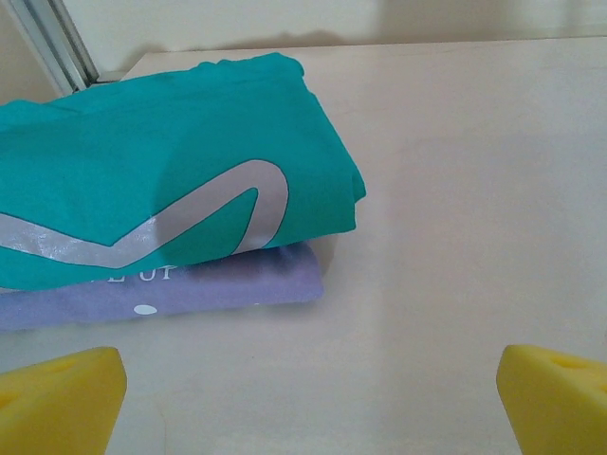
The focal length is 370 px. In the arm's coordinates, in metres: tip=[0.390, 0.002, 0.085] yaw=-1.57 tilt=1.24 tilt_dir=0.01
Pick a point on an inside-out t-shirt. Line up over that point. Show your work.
Inside-out t-shirt: pixel (161, 171)
Spot straight below the gripper: (320, 448)
Offset right in the image ≈ -0.057 m
Offset up in the image ≈ 0.077 m
Image right, in the arm's axes = (cos(yaw), sin(yaw)) = (cos(-1.57), sin(-1.57)) = (0.001, -1.000)
Image up, in the arm's axes = (-sin(yaw), cos(yaw)) = (1.000, 0.001)
Move = offset right * image right + offset up * image up = -0.057 * (0.001, -1.000) + 0.077 * (1.000, 0.001) = (0.077, 0.057) m
Target = tip + move = (0.390, 0.002) + (0.077, 0.057) = (0.467, 0.059) m
Distance to move = sqrt(0.077^2 + 0.057^2) = 0.096 m
Lined up to begin with (within 0.02 m)? 0.096 >= 0.02, so no
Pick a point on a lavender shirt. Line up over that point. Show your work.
Lavender shirt: pixel (189, 293)
Spot straight below the gripper: (320, 448)
Offset right in the image ≈ -0.056 m
Offset up in the image ≈ 0.056 m
Image right, in the arm's axes = (cos(yaw), sin(yaw)) = (cos(-1.57), sin(-1.57)) = (0.001, -1.000)
Image up, in the arm's axes = (-sin(yaw), cos(yaw)) = (1.000, 0.001)
Move = offset right * image right + offset up * image up = -0.056 * (0.001, -1.000) + 0.056 * (1.000, 0.001) = (0.056, 0.056) m
Target = tip + move = (0.390, 0.002) + (0.056, 0.056) = (0.446, 0.058) m
Distance to move = sqrt(0.056^2 + 0.056^2) = 0.079 m
Lined up to begin with (within 0.02 m)? 0.079 >= 0.02, so no
